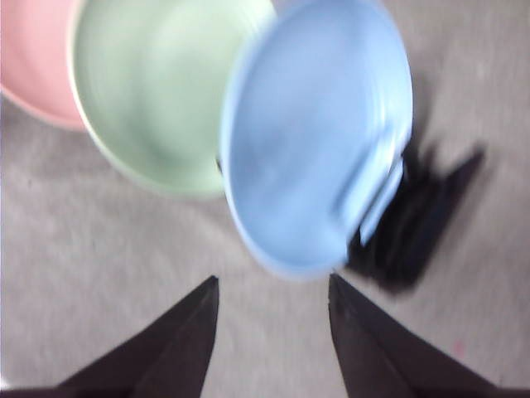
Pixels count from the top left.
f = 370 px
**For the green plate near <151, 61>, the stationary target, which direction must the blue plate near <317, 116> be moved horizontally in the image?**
left

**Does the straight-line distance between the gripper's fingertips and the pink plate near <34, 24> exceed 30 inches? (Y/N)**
N.

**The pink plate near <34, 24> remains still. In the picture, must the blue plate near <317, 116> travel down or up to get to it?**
up

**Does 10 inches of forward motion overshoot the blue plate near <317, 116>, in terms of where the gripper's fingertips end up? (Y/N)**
Y.

